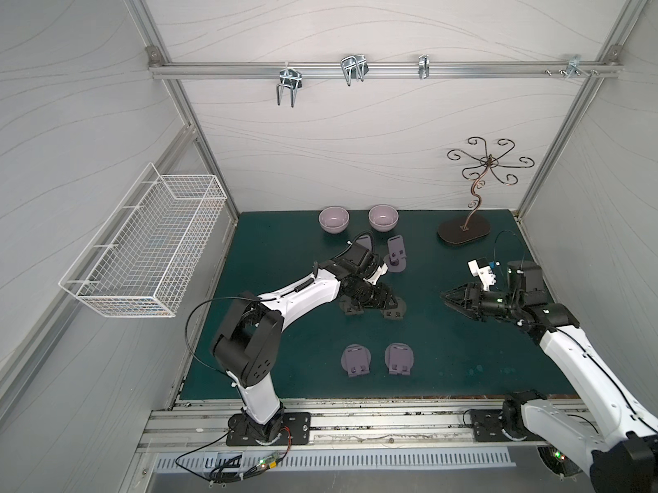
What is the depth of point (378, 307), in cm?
78.2
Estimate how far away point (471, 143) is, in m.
1.002
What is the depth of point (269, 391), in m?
0.595
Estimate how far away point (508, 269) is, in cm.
65.0
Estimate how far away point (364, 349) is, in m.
0.871
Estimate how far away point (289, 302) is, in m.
0.526
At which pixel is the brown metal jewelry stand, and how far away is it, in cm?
(463, 230), 117.2 cm
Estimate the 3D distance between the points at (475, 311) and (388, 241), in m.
0.405
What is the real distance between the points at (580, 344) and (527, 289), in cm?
13.2
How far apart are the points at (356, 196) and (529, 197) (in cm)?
68.4
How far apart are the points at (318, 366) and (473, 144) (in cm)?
85.1
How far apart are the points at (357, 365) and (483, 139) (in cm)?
82.5
